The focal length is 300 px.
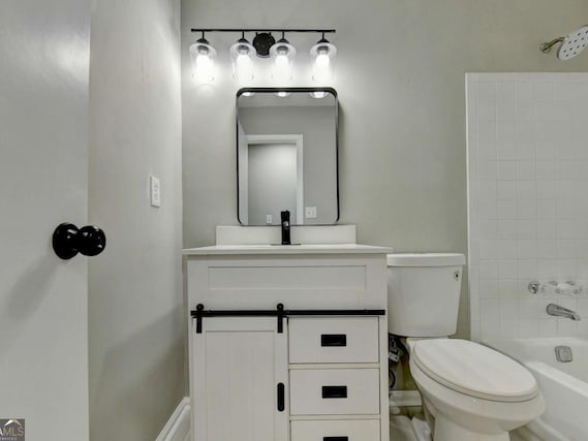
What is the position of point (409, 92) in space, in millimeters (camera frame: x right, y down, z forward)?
(656, -728, 1698)

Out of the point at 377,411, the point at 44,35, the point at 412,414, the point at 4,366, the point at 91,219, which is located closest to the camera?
the point at 4,366

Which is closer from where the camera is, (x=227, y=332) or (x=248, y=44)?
(x=227, y=332)

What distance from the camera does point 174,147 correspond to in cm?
156

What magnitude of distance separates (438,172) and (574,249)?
840mm

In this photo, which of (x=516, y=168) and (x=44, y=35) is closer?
(x=44, y=35)

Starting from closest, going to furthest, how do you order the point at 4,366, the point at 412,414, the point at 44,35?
the point at 4,366
the point at 44,35
the point at 412,414

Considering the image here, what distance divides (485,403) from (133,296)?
125cm

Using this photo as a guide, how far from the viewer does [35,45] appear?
394mm

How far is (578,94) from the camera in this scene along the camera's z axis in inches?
66.3

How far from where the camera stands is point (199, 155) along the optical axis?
66.1 inches

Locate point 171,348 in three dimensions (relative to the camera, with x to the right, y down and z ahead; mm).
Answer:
(-613, 638, 1468)

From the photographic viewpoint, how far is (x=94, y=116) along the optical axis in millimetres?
899

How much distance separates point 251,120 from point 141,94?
621 mm

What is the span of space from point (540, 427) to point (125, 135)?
1.98m

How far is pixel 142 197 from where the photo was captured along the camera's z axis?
119cm

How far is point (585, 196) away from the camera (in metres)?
1.66

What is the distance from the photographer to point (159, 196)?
53.1 inches

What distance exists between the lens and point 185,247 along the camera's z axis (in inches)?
65.5

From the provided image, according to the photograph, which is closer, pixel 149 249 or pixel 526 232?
pixel 149 249

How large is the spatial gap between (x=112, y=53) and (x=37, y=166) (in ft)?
2.67

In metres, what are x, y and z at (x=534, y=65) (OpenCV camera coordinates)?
(1.36, -0.88, 1.70)

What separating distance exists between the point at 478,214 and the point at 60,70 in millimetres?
1855
